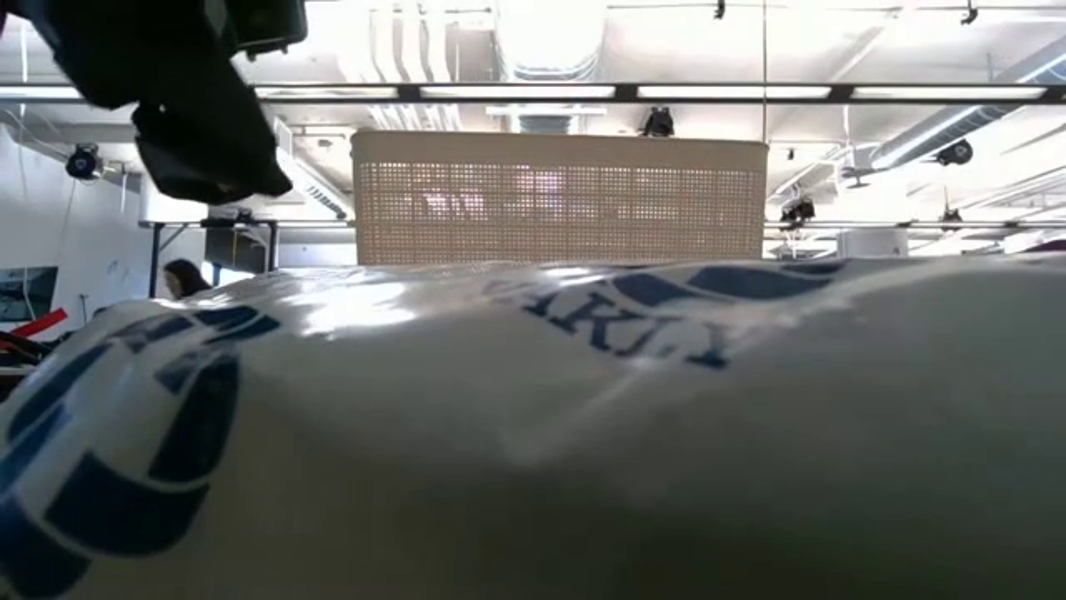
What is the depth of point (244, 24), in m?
0.278
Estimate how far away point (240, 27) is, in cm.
27.8
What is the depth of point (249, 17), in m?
0.276
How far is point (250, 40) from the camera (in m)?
0.285
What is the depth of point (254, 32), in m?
0.283
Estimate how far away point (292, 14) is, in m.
0.285
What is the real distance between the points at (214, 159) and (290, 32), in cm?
10.0
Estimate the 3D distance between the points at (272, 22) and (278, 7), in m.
0.009
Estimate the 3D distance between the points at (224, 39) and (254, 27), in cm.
1.6
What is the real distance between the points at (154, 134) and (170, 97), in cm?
4.8
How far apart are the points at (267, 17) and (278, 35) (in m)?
0.011
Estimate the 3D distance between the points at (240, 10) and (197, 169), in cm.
9.0
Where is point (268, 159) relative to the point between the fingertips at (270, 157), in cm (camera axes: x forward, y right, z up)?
1.5, -0.8, 0.3
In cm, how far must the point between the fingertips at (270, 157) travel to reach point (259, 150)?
2.3
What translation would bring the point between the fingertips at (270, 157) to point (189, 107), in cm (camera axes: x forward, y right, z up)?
-1.6, -2.4, 1.5
